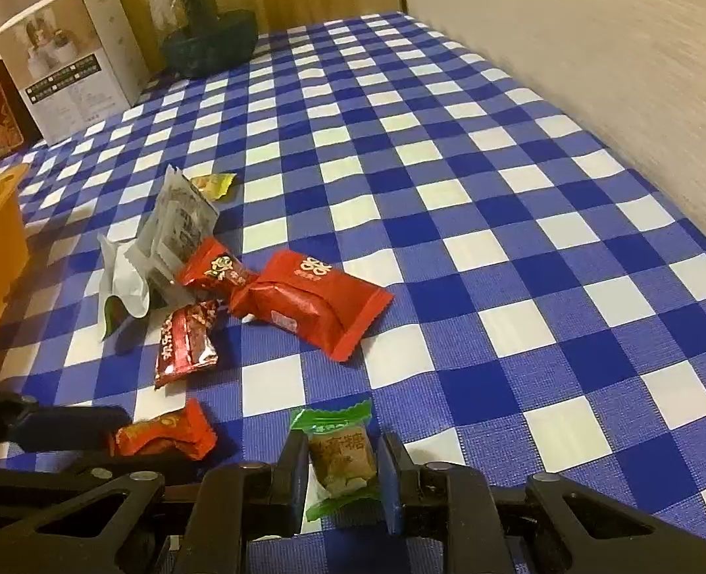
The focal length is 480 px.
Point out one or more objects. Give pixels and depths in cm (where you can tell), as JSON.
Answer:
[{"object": "green-wrapped candy", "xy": [337, 450], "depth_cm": 13.8}, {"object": "white carton", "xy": [74, 55], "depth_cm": 48.0}, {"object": "bench", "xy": [574, 239], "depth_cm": 24.3}, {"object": "dark glass jar", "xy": [206, 22]}]

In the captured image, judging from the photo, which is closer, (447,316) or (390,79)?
(447,316)

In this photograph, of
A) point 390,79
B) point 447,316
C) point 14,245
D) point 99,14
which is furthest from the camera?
point 99,14

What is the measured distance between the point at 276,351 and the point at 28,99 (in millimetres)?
544

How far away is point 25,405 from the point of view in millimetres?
152

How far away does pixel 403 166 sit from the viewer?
32.2cm

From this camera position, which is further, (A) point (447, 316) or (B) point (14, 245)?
(B) point (14, 245)

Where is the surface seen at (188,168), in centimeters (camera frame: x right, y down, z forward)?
(-13.4, -9.9, 38.3)

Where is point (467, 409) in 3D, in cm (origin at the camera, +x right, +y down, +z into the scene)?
(4.5, 4.7, 18.3)

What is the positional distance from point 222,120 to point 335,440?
390mm

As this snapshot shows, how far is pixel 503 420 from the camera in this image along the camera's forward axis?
0.177 meters

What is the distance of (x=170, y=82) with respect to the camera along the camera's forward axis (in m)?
0.594

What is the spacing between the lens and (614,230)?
0.800 ft

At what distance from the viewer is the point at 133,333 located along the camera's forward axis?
0.817 ft

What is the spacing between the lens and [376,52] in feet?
1.704

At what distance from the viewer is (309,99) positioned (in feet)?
1.448

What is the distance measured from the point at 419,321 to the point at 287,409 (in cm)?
7.1

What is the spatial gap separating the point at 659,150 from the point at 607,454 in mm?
203
